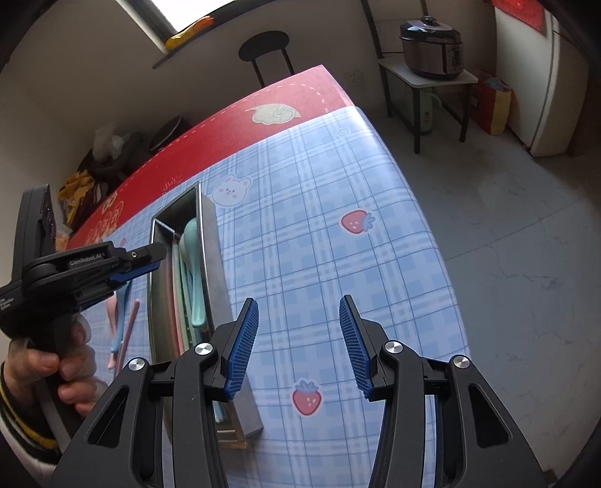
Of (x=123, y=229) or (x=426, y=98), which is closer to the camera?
(x=123, y=229)

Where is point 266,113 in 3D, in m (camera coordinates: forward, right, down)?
(0.343, -0.050, -0.229)

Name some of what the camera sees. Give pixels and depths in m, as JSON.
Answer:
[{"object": "box", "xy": [210, 240], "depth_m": 0.233}]

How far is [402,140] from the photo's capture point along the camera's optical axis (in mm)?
1062

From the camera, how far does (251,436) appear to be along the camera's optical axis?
6.08 inches

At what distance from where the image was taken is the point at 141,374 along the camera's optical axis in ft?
0.176

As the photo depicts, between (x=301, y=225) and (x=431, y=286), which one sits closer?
(x=431, y=286)

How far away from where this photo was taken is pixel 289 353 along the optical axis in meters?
0.178

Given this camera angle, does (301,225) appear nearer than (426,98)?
Yes

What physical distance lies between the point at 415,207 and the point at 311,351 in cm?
15.0

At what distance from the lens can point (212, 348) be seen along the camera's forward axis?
7.2 cm

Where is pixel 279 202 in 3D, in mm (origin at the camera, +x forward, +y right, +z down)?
(246, -18, -50)

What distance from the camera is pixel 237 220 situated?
26.0 centimetres

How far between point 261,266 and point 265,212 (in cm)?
6.2

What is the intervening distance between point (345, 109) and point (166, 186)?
338 mm

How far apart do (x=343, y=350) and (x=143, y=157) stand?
144.6cm

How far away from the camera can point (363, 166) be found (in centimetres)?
22.2

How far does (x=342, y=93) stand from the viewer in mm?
295
